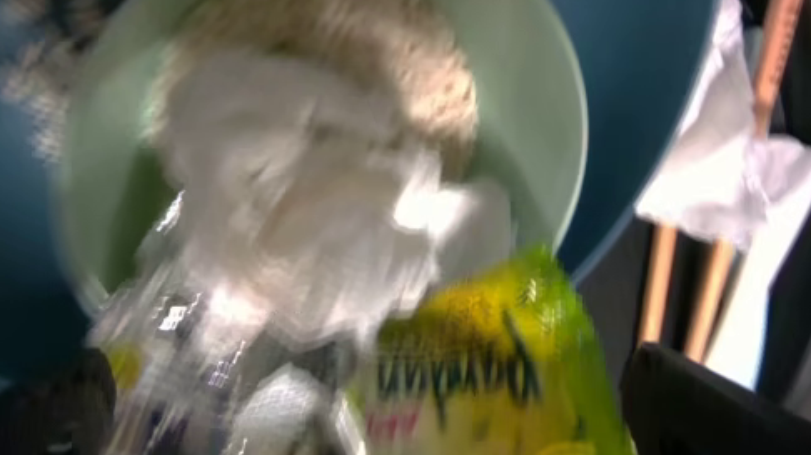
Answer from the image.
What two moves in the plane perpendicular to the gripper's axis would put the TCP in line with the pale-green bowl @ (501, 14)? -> right 1.2 inches, up 2.1 inches
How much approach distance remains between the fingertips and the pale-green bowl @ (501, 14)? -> roughly 2.3 inches
